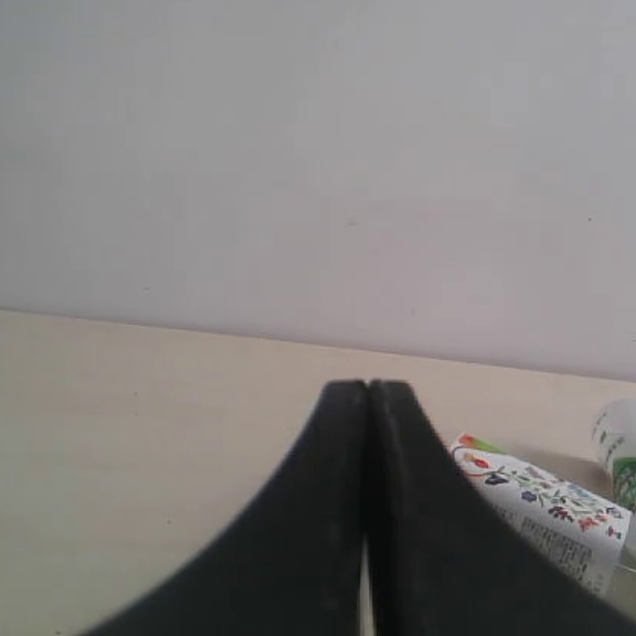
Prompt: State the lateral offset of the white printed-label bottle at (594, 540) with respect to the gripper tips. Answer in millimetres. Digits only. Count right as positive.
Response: 125

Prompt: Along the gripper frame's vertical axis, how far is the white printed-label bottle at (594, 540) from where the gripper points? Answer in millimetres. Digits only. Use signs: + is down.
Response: 234

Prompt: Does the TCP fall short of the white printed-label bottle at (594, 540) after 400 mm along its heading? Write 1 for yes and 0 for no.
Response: 0

